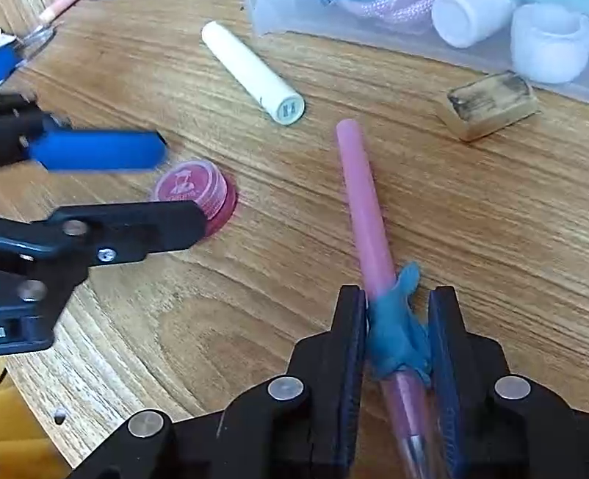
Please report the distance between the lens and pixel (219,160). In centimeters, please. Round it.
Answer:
20 centimeters
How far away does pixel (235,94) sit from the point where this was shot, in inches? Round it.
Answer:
9 inches
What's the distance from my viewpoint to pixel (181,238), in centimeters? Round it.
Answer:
16 centimeters
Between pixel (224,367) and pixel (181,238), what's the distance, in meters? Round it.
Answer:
0.05 meters
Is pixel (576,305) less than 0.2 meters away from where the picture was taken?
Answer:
Yep
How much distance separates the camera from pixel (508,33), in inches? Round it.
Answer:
6 inches
